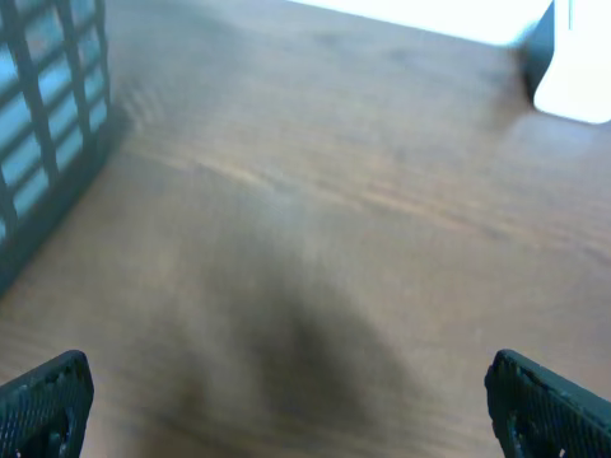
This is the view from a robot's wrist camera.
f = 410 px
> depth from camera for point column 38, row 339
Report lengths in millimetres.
213
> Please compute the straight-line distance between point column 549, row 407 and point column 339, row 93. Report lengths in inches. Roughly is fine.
15
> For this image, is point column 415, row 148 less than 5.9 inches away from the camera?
no
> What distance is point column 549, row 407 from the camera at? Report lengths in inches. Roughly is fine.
3
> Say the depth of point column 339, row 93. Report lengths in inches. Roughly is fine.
16
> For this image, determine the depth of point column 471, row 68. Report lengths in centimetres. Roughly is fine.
49
